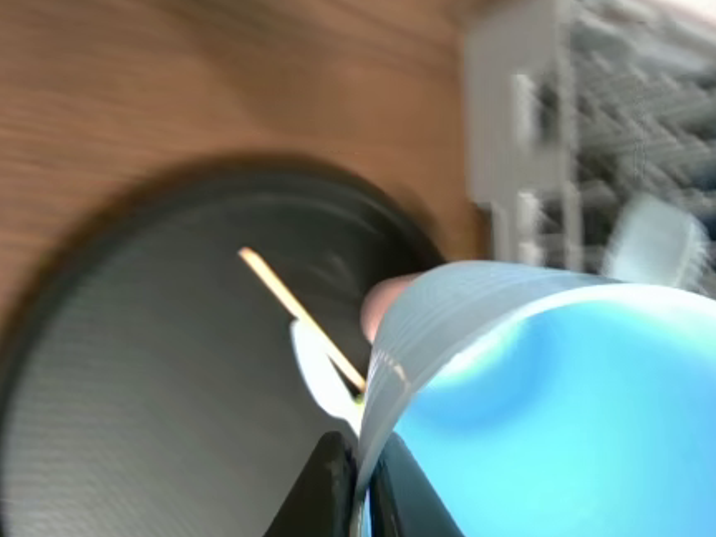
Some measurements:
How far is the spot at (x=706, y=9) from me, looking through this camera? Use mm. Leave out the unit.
654
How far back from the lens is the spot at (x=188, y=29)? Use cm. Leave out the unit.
34.9
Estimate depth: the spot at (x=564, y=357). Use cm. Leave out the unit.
15.3
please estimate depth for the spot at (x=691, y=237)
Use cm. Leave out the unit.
44.0
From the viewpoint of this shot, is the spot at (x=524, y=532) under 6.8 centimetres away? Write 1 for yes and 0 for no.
0
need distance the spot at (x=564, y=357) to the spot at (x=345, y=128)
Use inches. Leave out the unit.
11.9
